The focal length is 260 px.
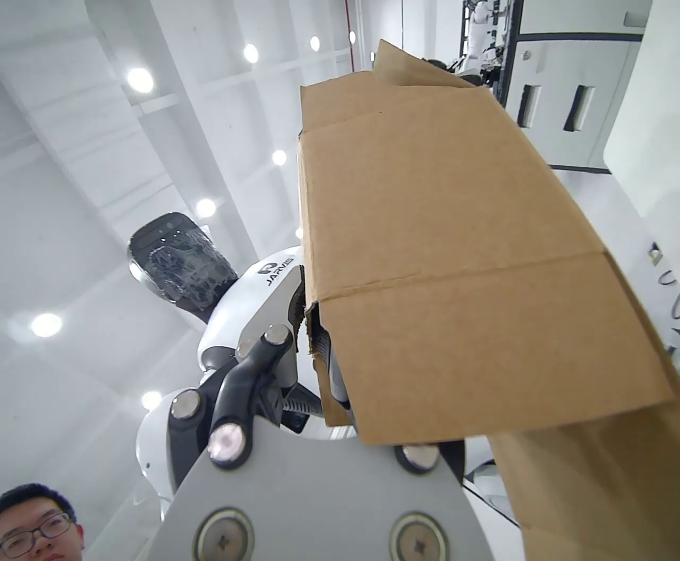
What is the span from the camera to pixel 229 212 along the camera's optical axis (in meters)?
4.24

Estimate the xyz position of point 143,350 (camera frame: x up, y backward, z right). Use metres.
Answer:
(-1.109, -3.546, -2.740)

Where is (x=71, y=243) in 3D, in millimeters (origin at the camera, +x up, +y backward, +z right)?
(336, -2647, -2920)

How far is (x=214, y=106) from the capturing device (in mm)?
3739

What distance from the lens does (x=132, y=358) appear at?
11.242 feet

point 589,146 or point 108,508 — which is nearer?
point 589,146

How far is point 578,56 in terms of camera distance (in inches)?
23.02

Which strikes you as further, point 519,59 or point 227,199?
point 227,199

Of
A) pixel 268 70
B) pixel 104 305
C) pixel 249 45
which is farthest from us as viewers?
pixel 268 70

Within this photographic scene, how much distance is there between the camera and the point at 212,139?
11.951ft

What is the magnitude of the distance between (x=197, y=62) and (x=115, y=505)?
646.4 centimetres

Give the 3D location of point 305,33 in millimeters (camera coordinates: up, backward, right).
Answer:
(5114, -5141, -636)

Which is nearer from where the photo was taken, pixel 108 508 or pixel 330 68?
pixel 108 508

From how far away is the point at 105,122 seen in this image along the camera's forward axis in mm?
2477

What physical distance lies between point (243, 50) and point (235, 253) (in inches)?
133.91

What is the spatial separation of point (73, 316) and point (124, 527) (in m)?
3.30

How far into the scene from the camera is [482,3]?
1400mm

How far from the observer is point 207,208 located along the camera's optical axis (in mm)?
3932

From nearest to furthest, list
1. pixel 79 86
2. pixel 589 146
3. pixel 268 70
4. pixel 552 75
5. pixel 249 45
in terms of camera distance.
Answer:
pixel 552 75, pixel 589 146, pixel 79 86, pixel 249 45, pixel 268 70

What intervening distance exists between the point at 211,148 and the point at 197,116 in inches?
17.05

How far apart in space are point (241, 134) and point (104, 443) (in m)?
4.99

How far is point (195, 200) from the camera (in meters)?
3.83

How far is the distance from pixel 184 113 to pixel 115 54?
95.7 centimetres
